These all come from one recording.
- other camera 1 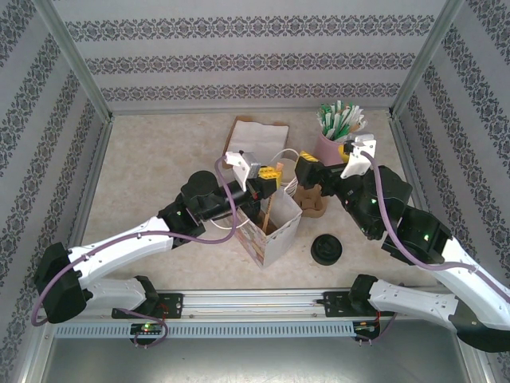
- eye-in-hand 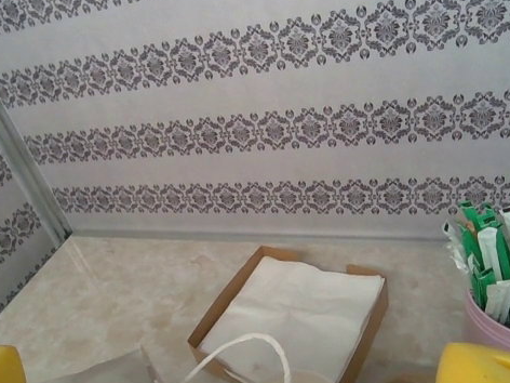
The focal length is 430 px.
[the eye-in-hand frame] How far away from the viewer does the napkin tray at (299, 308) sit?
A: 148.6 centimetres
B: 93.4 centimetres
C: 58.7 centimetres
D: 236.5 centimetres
C
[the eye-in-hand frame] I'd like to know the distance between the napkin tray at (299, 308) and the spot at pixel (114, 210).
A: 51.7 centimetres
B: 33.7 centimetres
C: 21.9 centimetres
A
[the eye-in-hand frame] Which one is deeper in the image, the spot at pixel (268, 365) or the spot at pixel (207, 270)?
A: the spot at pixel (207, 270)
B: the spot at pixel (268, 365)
A
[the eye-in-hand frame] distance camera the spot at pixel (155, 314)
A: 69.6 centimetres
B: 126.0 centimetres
A
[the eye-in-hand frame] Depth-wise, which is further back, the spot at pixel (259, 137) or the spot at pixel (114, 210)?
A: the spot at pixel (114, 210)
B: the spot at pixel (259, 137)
A
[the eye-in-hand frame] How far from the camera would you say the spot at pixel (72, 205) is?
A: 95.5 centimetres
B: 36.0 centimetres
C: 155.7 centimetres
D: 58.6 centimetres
A
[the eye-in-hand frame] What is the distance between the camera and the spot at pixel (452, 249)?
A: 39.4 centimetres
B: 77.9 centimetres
A
